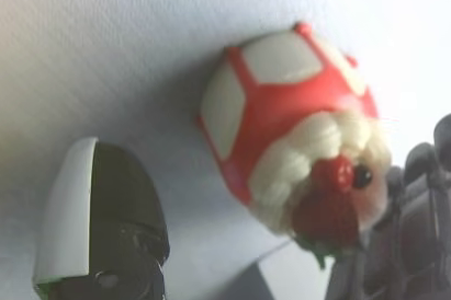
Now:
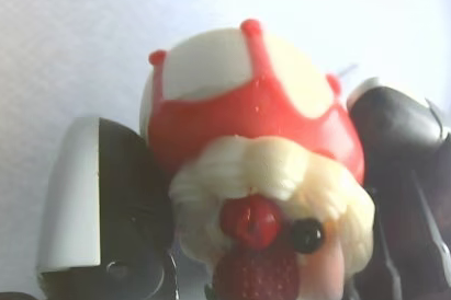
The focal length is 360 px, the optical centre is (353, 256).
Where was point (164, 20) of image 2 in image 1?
hidden
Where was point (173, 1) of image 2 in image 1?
hidden
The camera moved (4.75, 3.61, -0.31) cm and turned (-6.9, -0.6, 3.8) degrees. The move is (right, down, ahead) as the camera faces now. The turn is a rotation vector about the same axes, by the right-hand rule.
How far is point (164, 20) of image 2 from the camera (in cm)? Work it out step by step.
Same point in image 1: hidden, so can't triangulate
Depth by eye ≈ 16.1 cm
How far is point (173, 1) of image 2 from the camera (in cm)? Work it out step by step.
Same point in image 1: hidden, so can't triangulate
Depth by eye ≈ 15.7 cm
